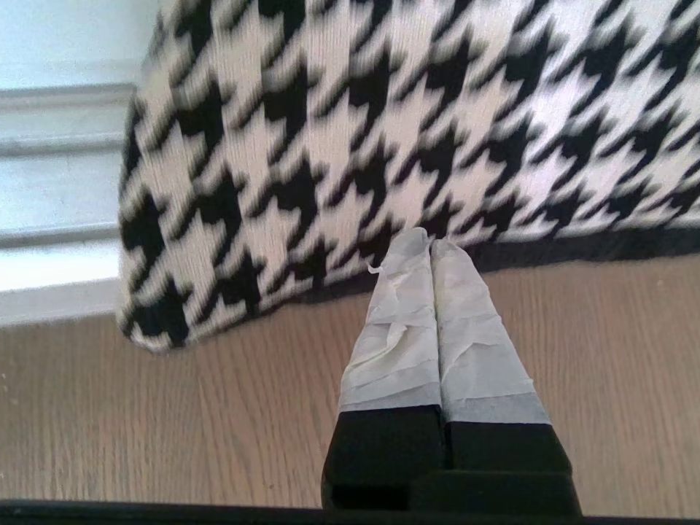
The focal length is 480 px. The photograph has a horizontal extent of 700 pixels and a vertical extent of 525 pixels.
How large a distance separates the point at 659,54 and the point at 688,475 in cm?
30.5

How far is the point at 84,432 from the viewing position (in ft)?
0.910

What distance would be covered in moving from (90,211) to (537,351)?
270mm

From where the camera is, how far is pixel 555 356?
30.8 cm

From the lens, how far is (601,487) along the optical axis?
0.301 m

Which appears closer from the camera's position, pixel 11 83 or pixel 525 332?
pixel 11 83

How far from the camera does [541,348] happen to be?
12.13 inches

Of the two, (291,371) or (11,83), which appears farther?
(291,371)

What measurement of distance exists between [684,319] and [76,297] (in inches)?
14.99

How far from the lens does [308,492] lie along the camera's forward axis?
0.285 metres

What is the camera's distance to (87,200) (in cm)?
22.3

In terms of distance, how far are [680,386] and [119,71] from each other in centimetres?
39.0

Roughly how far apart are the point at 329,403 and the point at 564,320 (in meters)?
0.166

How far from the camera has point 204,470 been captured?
281 mm

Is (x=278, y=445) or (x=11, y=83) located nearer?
(x=11, y=83)

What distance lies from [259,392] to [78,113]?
0.175 meters

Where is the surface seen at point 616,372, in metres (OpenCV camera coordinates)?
(0.182, 0.075, 0.311)

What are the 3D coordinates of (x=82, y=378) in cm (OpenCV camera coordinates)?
(-15.4, 6.7, 28.1)

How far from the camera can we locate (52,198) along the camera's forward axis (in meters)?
0.221

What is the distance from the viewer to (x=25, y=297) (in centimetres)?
23.0

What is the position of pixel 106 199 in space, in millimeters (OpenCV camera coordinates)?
(-111, -29, 224)
